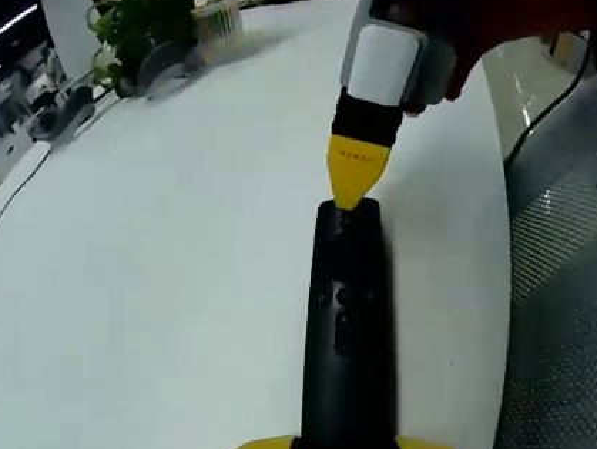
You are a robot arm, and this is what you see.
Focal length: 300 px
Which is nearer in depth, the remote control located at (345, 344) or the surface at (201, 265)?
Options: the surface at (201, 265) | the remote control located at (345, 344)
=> the remote control located at (345, 344)
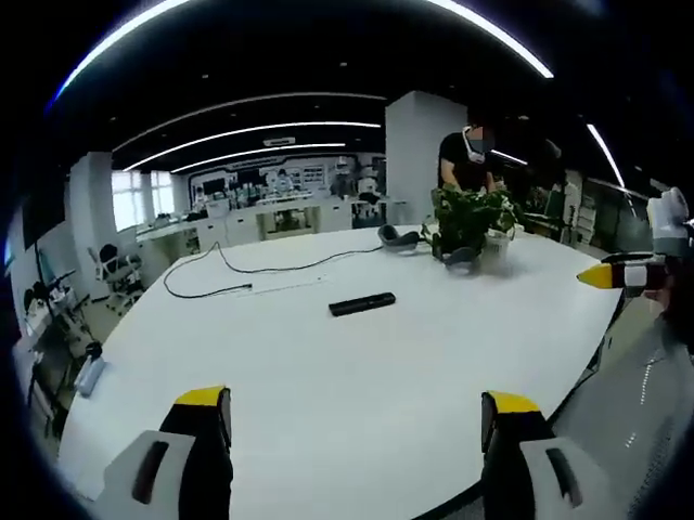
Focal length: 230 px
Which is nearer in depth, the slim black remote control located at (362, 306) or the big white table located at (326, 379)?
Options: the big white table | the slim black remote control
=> the big white table
